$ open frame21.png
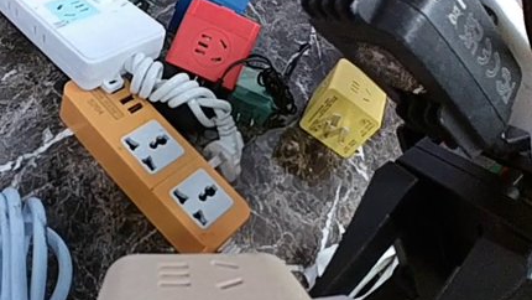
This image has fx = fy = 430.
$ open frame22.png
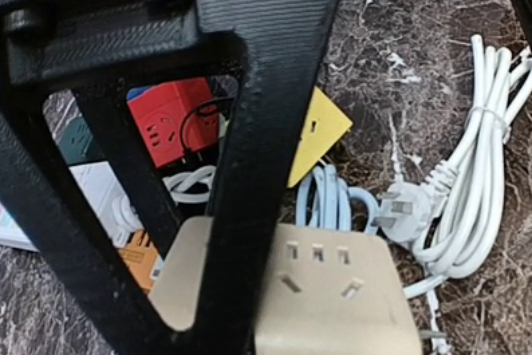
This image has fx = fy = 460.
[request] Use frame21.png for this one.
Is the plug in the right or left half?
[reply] left
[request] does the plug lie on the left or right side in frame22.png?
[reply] right
